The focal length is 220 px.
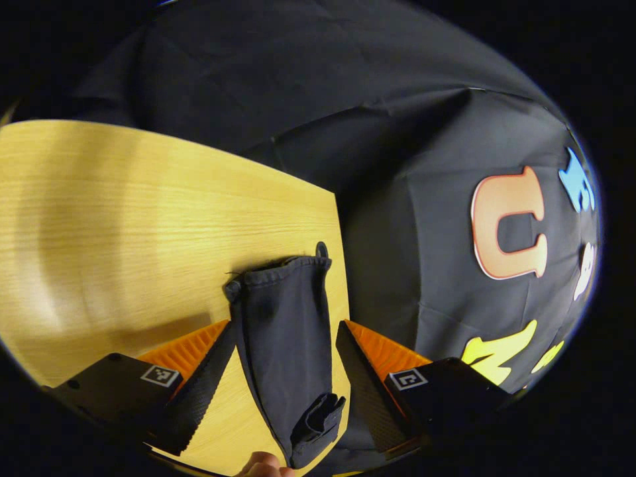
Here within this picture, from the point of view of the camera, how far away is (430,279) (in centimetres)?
46.1

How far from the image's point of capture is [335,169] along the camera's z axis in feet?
1.828

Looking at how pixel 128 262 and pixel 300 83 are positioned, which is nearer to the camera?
pixel 128 262

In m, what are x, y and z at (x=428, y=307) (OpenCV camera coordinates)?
(0.286, 0.193, 0.463)

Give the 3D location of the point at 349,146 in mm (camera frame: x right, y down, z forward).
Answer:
(90, -279, 514)

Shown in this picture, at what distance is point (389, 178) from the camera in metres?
0.492

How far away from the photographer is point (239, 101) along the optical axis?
1.366 feet

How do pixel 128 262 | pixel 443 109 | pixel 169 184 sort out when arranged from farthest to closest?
pixel 443 109
pixel 169 184
pixel 128 262

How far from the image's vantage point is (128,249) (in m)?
0.122

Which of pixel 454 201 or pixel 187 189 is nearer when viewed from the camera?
pixel 187 189

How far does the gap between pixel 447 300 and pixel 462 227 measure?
0.206 meters

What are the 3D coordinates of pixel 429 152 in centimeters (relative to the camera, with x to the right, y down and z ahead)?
(28.1, -23.9, 43.1)

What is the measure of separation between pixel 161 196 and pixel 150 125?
556 millimetres

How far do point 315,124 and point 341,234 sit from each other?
1.142 ft

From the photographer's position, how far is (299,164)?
58.4 centimetres

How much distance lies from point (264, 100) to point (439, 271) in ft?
2.125

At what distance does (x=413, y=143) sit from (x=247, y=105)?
0.437 m

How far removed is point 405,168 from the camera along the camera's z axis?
0.468 metres

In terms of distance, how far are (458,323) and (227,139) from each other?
34.26 inches

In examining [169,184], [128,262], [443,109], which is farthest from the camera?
[443,109]

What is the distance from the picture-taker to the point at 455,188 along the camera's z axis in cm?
42.5

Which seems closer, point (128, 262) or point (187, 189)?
point (128, 262)

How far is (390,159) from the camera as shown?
1.593 ft
